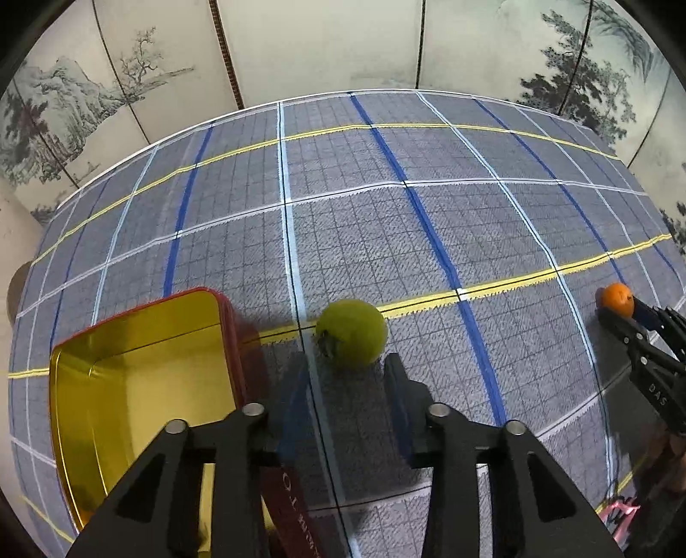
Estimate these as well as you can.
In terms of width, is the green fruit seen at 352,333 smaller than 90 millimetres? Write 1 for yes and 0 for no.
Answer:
1
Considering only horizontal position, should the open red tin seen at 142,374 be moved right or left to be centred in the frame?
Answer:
Right
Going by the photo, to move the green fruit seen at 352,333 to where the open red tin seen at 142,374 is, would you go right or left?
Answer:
Left
